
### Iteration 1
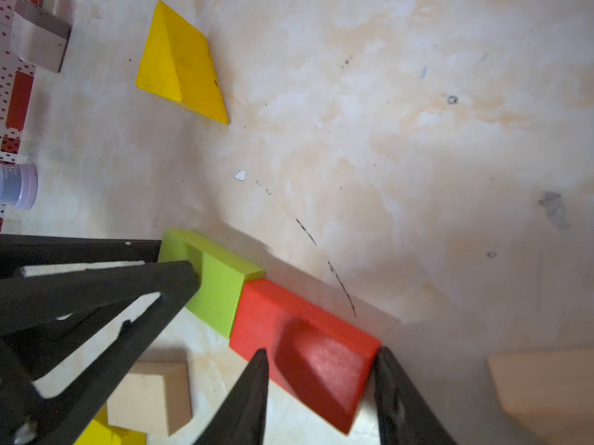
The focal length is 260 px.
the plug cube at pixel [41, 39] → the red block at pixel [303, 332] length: 0.329 meters

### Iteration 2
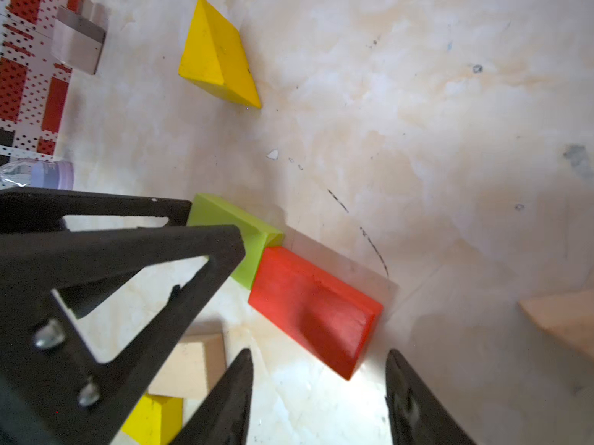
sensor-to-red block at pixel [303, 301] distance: 0.112 meters

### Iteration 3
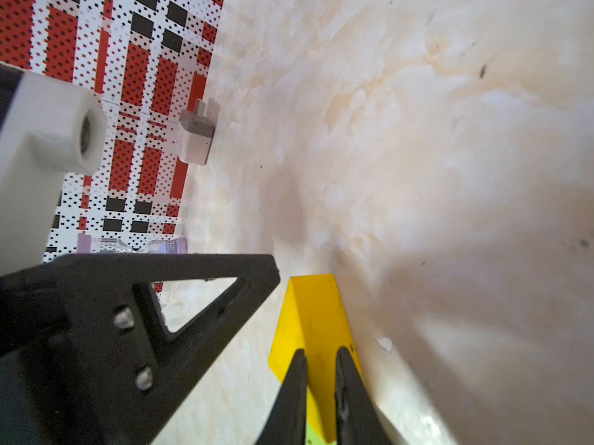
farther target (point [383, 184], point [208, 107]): point [208, 107]

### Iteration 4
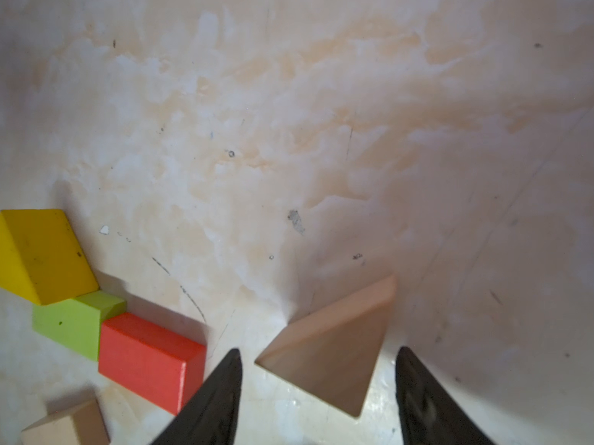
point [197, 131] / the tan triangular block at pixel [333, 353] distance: 0.119 meters

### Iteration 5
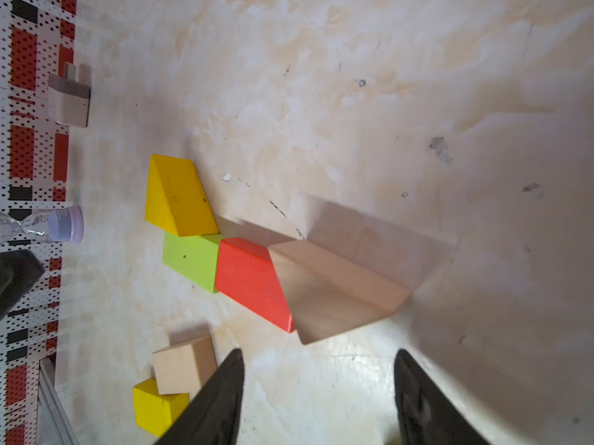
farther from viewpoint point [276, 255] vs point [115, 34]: point [115, 34]
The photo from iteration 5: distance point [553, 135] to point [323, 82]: 0.095 meters
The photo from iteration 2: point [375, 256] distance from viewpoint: 0.110 meters

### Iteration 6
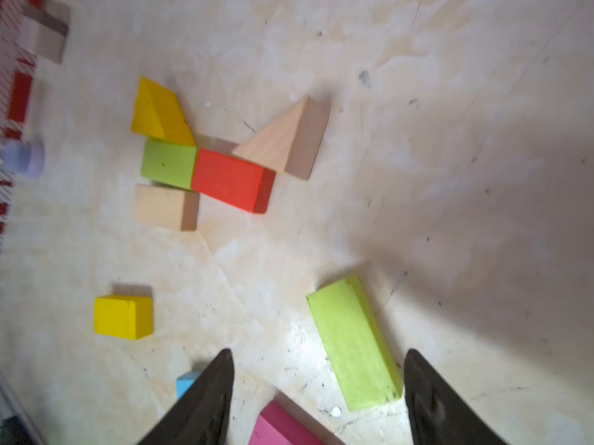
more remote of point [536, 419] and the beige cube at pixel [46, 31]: the beige cube at pixel [46, 31]
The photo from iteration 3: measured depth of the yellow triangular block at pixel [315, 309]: 0.115 meters
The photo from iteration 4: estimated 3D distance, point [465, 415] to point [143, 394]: 0.150 meters
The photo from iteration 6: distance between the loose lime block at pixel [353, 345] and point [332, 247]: 0.052 meters
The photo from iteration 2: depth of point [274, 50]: 0.146 meters
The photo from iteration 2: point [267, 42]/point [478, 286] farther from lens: point [267, 42]
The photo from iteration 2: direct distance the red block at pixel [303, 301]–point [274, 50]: 0.128 meters
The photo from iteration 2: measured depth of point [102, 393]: 0.080 meters
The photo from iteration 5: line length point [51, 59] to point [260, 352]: 0.485 meters
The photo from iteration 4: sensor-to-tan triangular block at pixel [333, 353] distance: 0.083 meters
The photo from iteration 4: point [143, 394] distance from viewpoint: 0.141 meters
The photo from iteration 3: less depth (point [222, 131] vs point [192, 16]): point [222, 131]
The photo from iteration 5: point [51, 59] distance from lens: 0.382 meters
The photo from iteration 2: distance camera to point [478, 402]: 0.088 meters
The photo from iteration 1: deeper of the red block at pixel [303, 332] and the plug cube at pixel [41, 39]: the plug cube
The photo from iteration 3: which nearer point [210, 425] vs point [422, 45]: point [422, 45]
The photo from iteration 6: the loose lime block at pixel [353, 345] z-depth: 0.135 meters
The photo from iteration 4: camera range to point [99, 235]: 0.170 meters
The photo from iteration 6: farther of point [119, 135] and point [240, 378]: point [119, 135]
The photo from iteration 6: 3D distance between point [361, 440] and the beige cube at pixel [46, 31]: 0.473 meters
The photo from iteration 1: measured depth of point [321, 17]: 0.116 meters
